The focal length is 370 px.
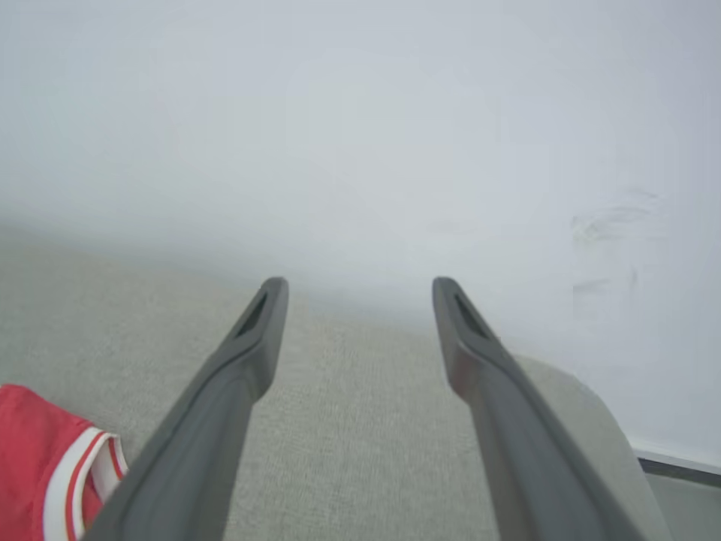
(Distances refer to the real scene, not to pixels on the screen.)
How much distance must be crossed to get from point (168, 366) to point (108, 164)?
0.41 metres

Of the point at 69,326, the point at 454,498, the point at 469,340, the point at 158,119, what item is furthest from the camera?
the point at 158,119

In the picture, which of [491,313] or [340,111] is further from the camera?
[491,313]

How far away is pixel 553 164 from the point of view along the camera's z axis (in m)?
0.44

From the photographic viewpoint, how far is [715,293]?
48.2 centimetres

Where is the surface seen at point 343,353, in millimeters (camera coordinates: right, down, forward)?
(-16, 84, 370)

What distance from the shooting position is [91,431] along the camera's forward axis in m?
0.24

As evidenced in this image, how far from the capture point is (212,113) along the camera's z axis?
1.595 ft

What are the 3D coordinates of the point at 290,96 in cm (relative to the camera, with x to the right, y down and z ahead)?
(-8.8, -21.9, 45.7)

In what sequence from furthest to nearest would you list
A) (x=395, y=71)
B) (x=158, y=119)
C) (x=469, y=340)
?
(x=158, y=119) → (x=395, y=71) → (x=469, y=340)

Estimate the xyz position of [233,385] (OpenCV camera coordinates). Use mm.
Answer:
(-26, 24, 76)

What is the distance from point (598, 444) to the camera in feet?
1.11

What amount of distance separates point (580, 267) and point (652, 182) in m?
0.13

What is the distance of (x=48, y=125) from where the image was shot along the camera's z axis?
0.54 metres

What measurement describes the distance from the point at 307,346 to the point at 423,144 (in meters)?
0.28

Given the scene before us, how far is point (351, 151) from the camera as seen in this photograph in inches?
18.78

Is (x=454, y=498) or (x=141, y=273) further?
(x=141, y=273)

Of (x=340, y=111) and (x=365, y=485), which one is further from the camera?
(x=340, y=111)

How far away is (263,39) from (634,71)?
414 mm

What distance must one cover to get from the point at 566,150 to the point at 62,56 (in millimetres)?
679

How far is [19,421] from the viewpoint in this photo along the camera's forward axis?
0.736 ft

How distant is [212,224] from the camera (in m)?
0.58

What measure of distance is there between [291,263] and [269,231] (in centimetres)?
6.2
